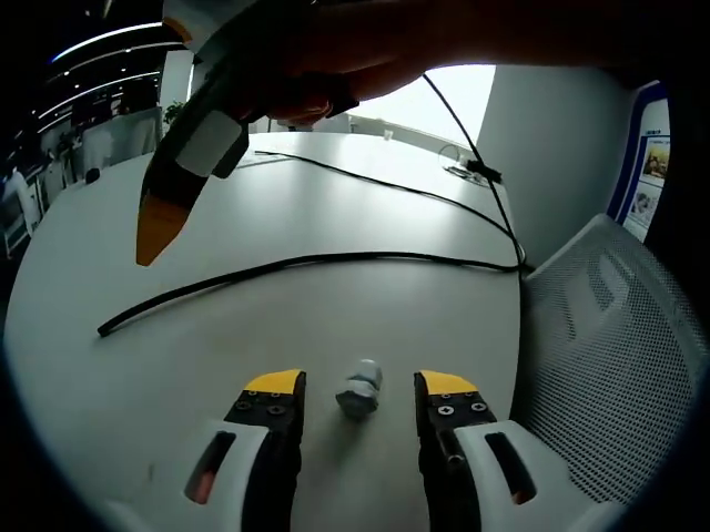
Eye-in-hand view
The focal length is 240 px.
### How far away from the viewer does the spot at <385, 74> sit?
Approximately 97 millimeters.

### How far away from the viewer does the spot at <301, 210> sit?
Approximately 312 millimeters.

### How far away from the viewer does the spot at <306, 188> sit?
Approximately 386 millimeters.

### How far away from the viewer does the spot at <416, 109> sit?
Approximately 2095 millimeters.

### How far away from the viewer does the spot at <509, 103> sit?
Approximately 1458 millimeters.

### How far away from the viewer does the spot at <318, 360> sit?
Approximately 143 millimeters.

